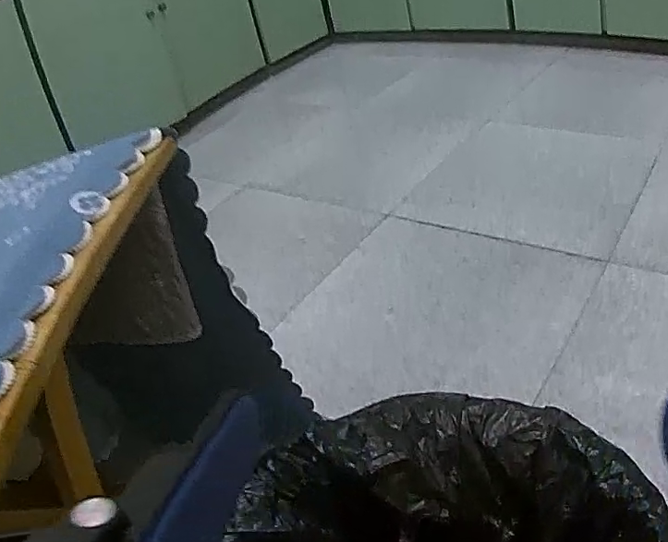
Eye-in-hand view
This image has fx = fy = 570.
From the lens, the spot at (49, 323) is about 13 inches away.
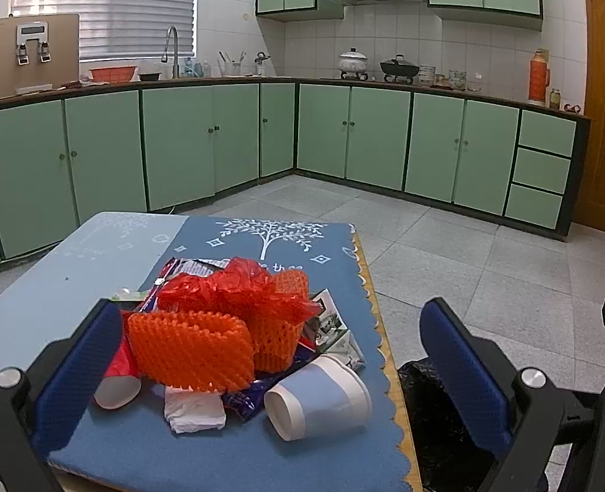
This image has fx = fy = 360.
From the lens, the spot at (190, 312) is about 13 inches away.
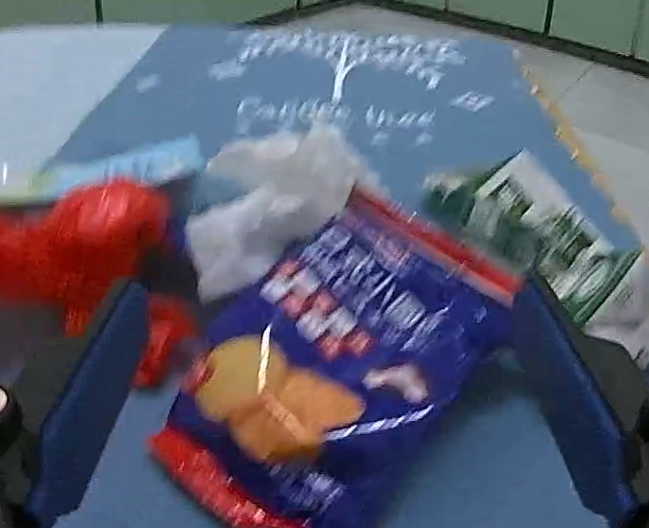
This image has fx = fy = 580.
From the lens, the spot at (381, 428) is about 6 inches away.
